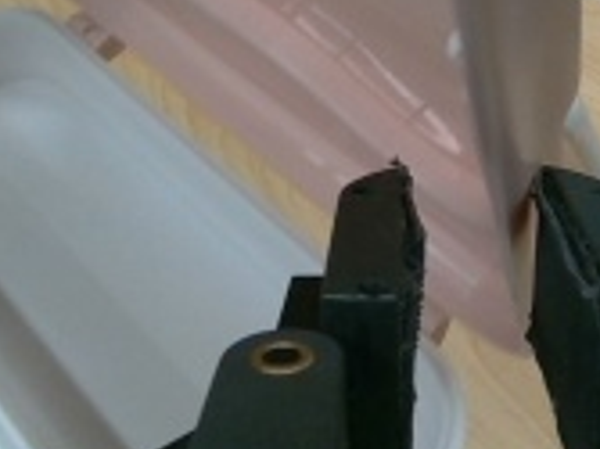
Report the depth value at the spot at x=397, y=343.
77 mm
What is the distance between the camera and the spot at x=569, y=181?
101 mm
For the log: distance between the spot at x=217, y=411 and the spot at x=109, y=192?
205 mm
